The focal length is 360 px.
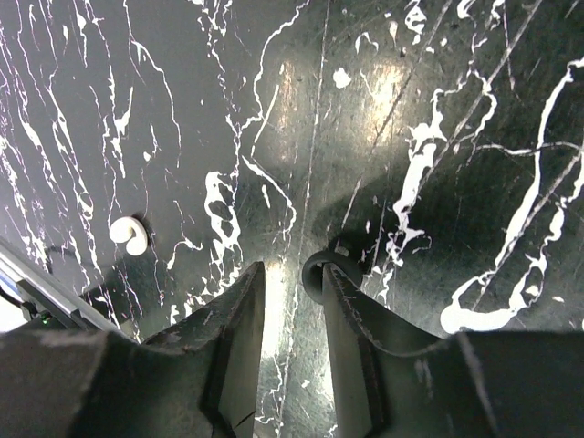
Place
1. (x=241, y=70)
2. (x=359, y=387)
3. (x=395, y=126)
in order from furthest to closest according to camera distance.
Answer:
1. (x=241, y=70)
2. (x=395, y=126)
3. (x=359, y=387)

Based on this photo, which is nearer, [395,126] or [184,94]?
[395,126]

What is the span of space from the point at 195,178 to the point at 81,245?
19.5 cm

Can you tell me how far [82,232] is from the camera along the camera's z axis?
0.311 metres

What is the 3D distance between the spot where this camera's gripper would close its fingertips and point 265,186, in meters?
0.043

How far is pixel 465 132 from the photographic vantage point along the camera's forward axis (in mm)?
112

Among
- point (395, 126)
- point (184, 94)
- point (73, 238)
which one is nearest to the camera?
point (395, 126)

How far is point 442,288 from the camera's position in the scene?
0.136m

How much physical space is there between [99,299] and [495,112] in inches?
14.37

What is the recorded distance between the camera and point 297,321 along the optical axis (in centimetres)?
19.1

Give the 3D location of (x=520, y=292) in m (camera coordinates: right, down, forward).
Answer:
(0.076, 0.024, 0.120)

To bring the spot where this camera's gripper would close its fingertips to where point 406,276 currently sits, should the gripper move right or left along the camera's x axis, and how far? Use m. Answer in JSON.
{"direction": "right", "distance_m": 0.046}

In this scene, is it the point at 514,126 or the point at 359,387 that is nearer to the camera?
the point at 359,387

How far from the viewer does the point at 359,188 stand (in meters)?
0.140

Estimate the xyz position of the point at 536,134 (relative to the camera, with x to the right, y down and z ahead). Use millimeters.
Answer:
(69, -25, 101)

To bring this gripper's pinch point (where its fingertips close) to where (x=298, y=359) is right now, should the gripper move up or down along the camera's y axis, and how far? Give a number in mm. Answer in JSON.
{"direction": "down", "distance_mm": 58}

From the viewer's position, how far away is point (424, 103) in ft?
0.378

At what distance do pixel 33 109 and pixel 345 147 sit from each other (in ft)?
0.892

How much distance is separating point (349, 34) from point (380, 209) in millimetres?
63

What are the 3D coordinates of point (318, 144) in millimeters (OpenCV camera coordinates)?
(9, -31, 143)

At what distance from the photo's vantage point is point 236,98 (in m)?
0.158

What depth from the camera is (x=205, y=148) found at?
18.2 cm

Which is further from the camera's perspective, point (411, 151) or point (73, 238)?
point (73, 238)

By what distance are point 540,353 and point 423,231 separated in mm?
103

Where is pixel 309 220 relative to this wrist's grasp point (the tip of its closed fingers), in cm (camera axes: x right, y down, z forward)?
(0.8, -2.0, 1.1)

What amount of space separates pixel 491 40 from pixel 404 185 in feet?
0.166

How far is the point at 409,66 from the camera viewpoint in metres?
0.114
